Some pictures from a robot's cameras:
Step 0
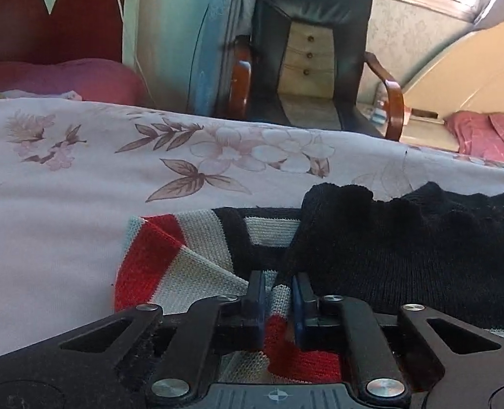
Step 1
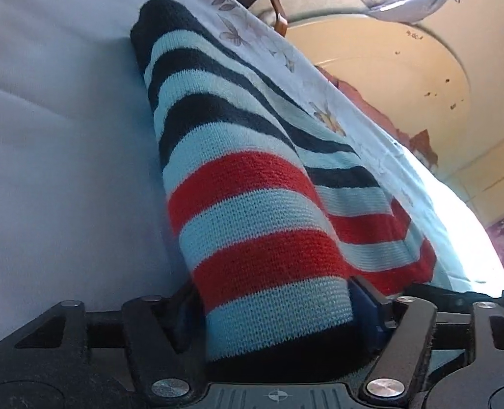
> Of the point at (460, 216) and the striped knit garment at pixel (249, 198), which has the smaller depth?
The striped knit garment at pixel (249, 198) sits closer.
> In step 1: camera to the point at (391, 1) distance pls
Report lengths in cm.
The point at (391, 1) sits about 152.2 cm away.
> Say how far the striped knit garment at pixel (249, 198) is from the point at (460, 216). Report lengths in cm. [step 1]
Approximately 88.8 cm.
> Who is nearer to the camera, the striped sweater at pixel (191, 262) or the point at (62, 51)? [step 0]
It looks like the striped sweater at pixel (191, 262) is nearer.
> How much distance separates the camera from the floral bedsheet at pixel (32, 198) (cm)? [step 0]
Estimated at 20.4 cm.
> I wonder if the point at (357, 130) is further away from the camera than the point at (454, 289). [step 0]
yes
